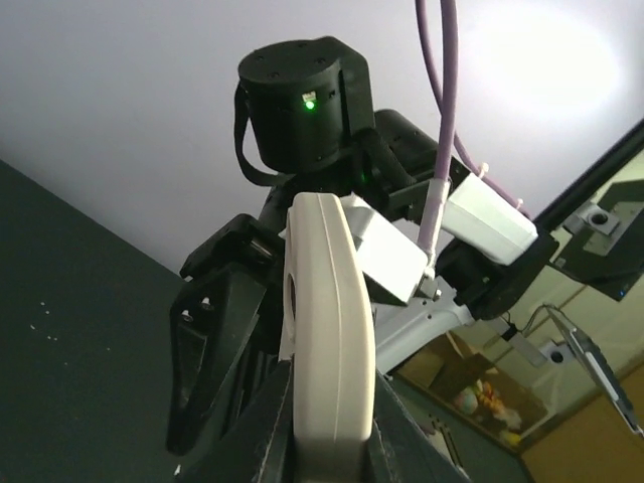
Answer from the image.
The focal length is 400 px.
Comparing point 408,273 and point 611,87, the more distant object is point 611,87.
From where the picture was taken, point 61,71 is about 64.2 cm away.
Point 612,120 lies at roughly 69.8 cm from the camera.
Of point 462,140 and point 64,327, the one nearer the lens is point 64,327.
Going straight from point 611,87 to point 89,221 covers 92.4 cm.
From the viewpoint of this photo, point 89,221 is 66.2 cm away.
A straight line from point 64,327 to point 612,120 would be 92.0 cm long.
